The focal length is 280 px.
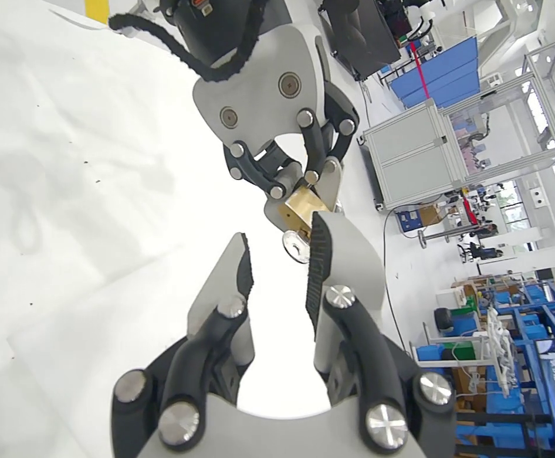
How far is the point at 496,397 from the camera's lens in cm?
227.1

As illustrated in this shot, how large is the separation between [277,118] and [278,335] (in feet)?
1.229

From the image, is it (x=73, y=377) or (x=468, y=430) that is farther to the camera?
(x=468, y=430)

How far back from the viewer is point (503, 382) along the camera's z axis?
222.9 centimetres

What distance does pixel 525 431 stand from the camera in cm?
165.3

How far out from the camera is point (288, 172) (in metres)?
0.192

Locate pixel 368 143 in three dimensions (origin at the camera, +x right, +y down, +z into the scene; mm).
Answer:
(1046, -971, 3160)

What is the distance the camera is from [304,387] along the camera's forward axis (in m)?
0.460

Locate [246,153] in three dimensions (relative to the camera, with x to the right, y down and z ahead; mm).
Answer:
(-18, -47, 172)

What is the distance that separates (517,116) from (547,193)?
461.8cm

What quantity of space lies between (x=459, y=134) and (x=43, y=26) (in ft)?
10.620

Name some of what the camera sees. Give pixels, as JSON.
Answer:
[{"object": "silver key", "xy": [294, 244]}]

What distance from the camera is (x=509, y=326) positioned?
14.113 ft

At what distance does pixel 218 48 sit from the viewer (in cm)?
14.7

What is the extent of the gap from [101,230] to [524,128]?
3624mm

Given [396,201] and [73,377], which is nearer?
[73,377]

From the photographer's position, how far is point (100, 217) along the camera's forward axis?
0.963 ft

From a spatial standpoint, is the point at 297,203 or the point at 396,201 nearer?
the point at 297,203
